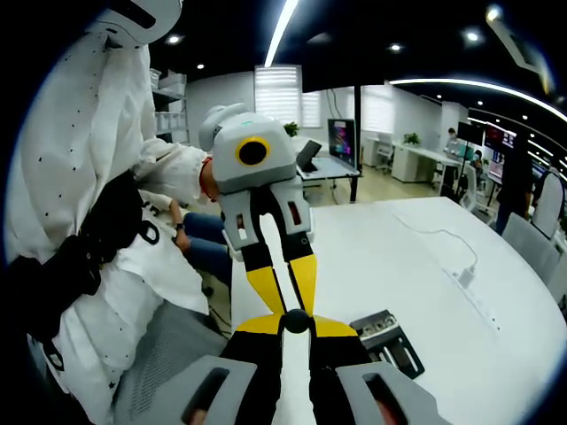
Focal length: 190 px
ok so the point at [151, 186] and the point at [410, 155], which one is further away from the camera in this shot
1) the point at [410, 155]
2) the point at [151, 186]
1) the point at [410, 155]
how far the point at [206, 185] from the point at [193, 106]
1) 30.8 feet
2) 14.7 feet
3) 64.4 feet
4) 7.0 feet
2) 14.7 feet
How far off is the point at [439, 129] from whoever took this picture?
1) 13.7 feet
2) 6.9 feet
1) 13.7 feet
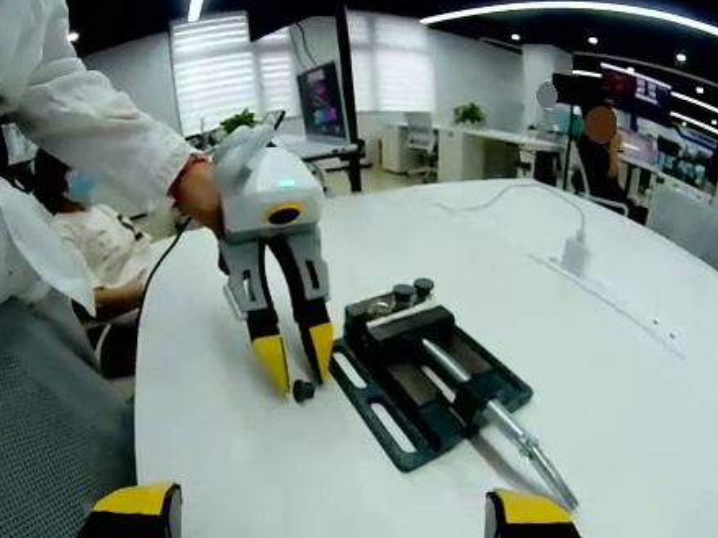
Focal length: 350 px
ok so the point at [453, 87] and the point at [115, 468], which one is further away from the camera in this shot
1) the point at [115, 468]
2) the point at [453, 87]
2) the point at [453, 87]
how far the point at [529, 511] from the point at [380, 316]
(in feet)
0.7 feet
How far off is the point at [573, 174] from whoever took this picture?
1) 19.8 feet
2) 60.1 feet
3) 34.5 feet
4) 11.4 feet
4) 11.4 feet
